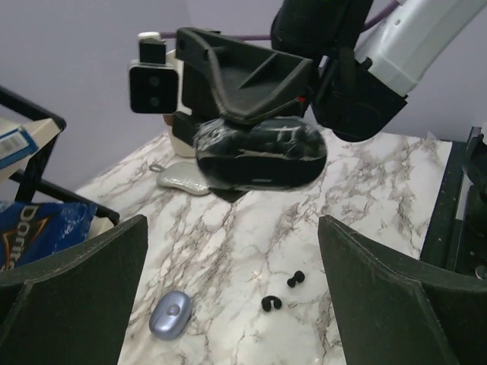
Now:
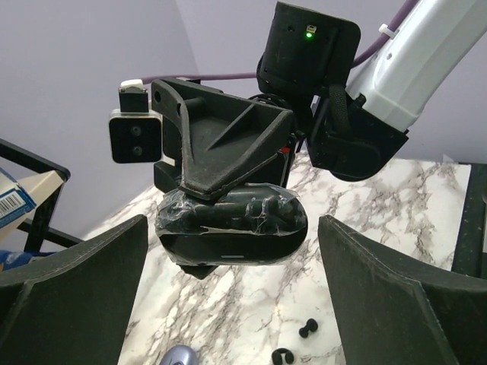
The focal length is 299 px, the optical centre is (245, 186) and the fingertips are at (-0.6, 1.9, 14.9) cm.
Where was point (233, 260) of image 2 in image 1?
[261, 184]
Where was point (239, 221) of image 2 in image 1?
[272, 146]
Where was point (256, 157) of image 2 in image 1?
[282, 97]
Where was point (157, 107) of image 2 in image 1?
[181, 55]
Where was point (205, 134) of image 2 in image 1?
[231, 78]
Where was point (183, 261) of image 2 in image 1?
[218, 184]
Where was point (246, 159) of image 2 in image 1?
[276, 95]
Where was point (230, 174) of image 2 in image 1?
[264, 106]
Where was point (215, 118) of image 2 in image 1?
[237, 66]
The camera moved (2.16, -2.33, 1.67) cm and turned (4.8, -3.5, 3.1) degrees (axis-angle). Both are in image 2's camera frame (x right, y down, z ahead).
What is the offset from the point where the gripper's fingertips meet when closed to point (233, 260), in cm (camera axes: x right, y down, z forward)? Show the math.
Same point in image 1: (261, 184)
Lens distortion: small
Corrected for the turn = (261, 184) rotated by (-4.8, 3.5, -3.1) degrees = (280, 208)
Shift in y = 208 - 260 = -52 px
Pixels from centre = 208 - 186 = 22 px
Depth = (focal length × move down - pixels from centre × move ahead) / shift = (299 × (-2.33) - 22 × 1.67) / (-52) = (-696.67 - 36.74) / (-52) = -733.41 / (-52) = 14.1 cm
Right of the camera = (x - centre x) × depth / focal length = (233 - 245) × 14.1 / 299 = -0.6 cm
Down from the camera = (y - centre y) × depth / focal length = (260 - 186) × 14.1 / 299 = 3.5 cm
Offset = (right, down, depth) - fingertips = (-0.6, 3.5, 14.1) - (-0.6, 1.9, 14.9) = (0.0, 1.6, -0.8) cm
Between the fingers? yes
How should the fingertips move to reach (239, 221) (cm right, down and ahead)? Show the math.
Same point in image 1: (272, 146)
Lens distortion: small
Corrected for the turn = (272, 146) rotated by (-4.8, 3.5, -3.1) degrees = (289, 169)
Shift in y = 169 - 221 = -52 px
Pixels from centre = 169 - 186 = -17 px
Depth = (focal length × move down - pixels from centre × move ahead) / shift = (299 × (-2.33) - (-17) × 1.67) / (-52) = (-696.67 - (-28.39)) / (-52) = -668.28 / (-52) = 12.9 cm
Right of the camera = (x - centre x) × depth / focal length = (239 - 245) × 12.9 / 299 = -0.3 cm
Down from the camera = (y - centre y) × depth / focal length = (221 - 186) × 12.9 / 299 = 1.5 cm
Offset = (right, down, depth) - fingertips = (-0.3, 1.5, 12.9) - (-0.6, 1.9, 14.9) = (0.3, -0.4, -2.0) cm
Between the fingers? maybe
